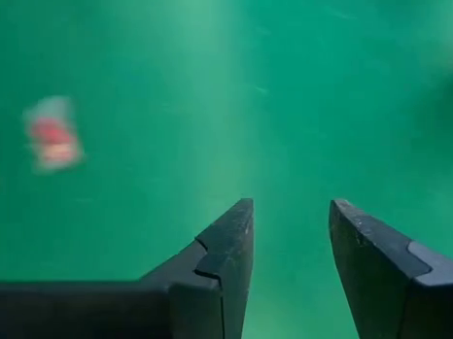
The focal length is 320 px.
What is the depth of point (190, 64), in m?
0.329
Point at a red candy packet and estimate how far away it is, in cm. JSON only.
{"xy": [52, 131], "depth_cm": 31.2}
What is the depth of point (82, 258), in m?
0.287
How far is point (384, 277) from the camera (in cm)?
6.8
